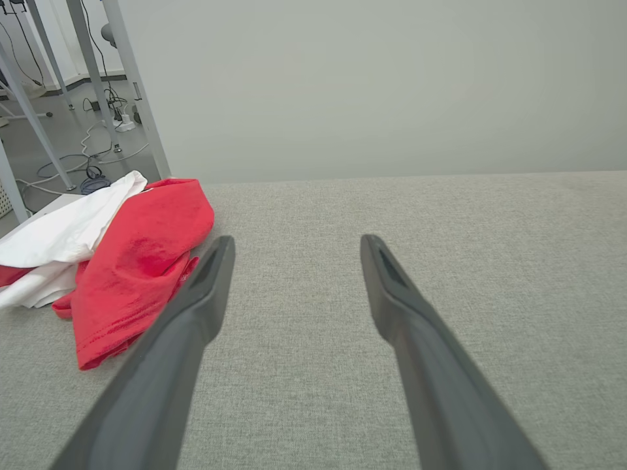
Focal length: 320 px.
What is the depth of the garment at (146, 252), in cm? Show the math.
Actual size: about 18.9 cm
Edges: (76, 350), (197, 181)
Size in pixels = sqrt((197 - 76)^2 + (350 - 181)^2) = 208 px
Distance = focal length * actual size / size in pixels = 320 * 18.9 / 208 = 29.1 cm
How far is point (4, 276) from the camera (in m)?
0.295
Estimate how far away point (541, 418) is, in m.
0.191
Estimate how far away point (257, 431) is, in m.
0.202
